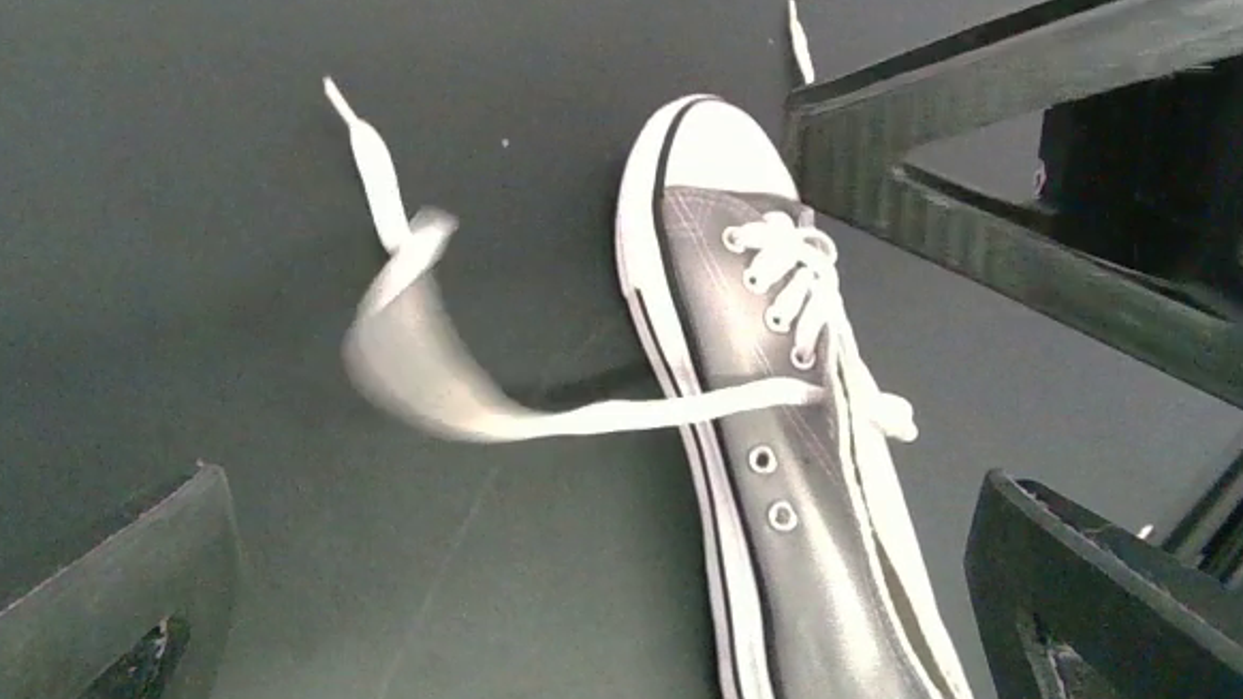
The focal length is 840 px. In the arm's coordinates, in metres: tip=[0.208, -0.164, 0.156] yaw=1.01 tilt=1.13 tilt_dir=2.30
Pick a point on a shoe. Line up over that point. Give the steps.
Shoe: at (836, 648)
Where the gripper would land: (285, 670)
Gap right in the picture ≈ 0.144 m
Gap up in the picture ≈ 0.013 m
Picture right, in the arm's axes = (cos(yaw), sin(yaw)) = (cos(1.01), sin(1.01)) = (0.532, 0.847)
Picture up, in the arm's axes = (-sin(yaw), cos(yaw)) = (-0.847, 0.532)
Move = gap right × picture right + gap up × picture up = 0.144 × (0.532, 0.847) + 0.013 × (-0.847, 0.532) = (0.066, 0.129) m
New position = tip + move = (0.208, -0.164) + (0.066, 0.129) = (0.274, -0.035) m
Length of the move = √(0.066² + 0.129²) = 0.145 m
Lined up to begin with (within 0.02 m)? 0.145 ≥ 0.02, so no
